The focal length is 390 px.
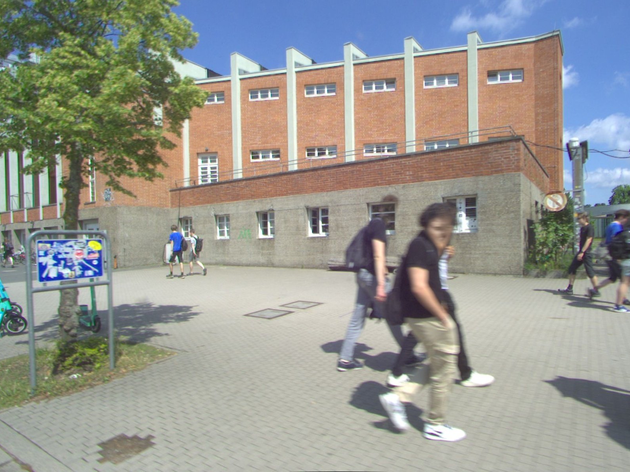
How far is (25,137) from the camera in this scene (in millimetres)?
5295

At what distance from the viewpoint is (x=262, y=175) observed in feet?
73.3

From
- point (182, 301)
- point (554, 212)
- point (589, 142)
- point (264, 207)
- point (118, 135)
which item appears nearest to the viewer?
point (118, 135)

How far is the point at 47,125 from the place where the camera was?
4.45 m

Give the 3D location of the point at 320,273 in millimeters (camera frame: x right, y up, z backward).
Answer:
(200, -1343, -14362)

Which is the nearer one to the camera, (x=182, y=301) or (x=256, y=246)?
(x=182, y=301)

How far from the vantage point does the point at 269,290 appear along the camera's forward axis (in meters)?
10.4

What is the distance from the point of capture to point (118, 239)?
2001 cm

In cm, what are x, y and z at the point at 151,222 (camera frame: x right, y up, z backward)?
(-877, 70, -2132)

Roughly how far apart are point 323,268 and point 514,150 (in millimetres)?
8164

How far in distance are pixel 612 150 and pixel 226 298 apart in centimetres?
1451

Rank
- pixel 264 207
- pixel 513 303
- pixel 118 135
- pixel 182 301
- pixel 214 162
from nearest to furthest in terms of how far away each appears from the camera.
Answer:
pixel 118 135 < pixel 513 303 < pixel 182 301 < pixel 264 207 < pixel 214 162

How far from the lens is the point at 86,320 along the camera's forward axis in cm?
660

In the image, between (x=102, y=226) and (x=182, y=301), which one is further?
(x=102, y=226)

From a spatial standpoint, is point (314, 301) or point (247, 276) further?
point (247, 276)

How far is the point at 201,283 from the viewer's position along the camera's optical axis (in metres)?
12.5

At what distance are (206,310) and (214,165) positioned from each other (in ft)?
54.2

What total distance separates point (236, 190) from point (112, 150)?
1341cm

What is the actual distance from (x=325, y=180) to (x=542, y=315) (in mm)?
10650

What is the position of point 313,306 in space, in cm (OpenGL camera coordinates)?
(-3, -142, -810)

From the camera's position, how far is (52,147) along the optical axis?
16.6 ft

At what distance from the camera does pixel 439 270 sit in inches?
103

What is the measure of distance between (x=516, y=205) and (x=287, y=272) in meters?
8.34
